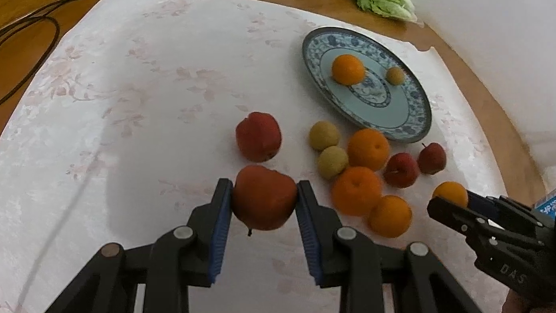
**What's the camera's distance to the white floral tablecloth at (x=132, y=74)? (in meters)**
0.195 meters

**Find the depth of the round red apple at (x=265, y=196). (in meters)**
0.103 meters

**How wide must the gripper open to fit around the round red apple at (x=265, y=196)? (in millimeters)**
29 millimeters

